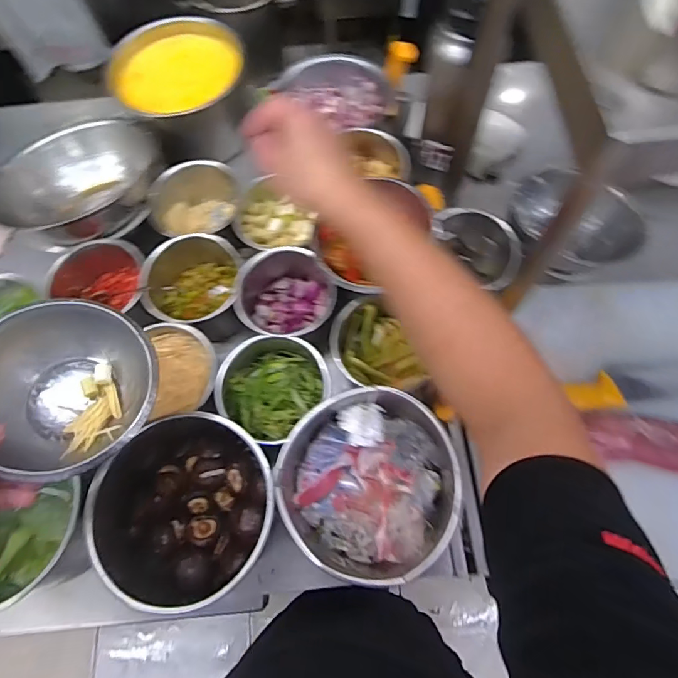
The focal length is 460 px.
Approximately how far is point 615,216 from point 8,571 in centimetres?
80.9

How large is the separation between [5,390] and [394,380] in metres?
0.380

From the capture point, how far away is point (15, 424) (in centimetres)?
40.1

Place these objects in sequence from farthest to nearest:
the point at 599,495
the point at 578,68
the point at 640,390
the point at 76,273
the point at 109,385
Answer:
the point at 76,273 > the point at 640,390 > the point at 109,385 > the point at 599,495 > the point at 578,68

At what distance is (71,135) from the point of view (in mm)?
641

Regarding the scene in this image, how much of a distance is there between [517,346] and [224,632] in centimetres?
122.8

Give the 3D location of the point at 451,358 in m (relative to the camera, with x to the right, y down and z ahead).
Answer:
(0.085, 0.014, 0.350)

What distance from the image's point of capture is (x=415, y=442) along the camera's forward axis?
0.495m

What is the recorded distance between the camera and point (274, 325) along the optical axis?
598 millimetres

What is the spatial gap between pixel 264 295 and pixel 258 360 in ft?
0.331

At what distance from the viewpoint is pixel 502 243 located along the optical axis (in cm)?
58.4

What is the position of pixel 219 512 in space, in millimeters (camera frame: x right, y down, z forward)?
(-131, 189, 516)

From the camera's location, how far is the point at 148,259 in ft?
1.864

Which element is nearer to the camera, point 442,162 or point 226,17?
point 442,162

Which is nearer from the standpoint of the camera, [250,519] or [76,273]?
[250,519]

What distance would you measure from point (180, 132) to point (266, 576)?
60.2cm

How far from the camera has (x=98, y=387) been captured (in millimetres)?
433

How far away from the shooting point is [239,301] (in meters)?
0.550

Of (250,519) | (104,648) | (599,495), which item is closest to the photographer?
(599,495)

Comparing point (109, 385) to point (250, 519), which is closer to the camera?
point (109, 385)

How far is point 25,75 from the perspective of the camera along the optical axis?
4.867ft

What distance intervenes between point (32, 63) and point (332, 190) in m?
1.661

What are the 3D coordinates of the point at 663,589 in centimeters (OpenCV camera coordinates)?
(16.4, 12.6, 23.9)
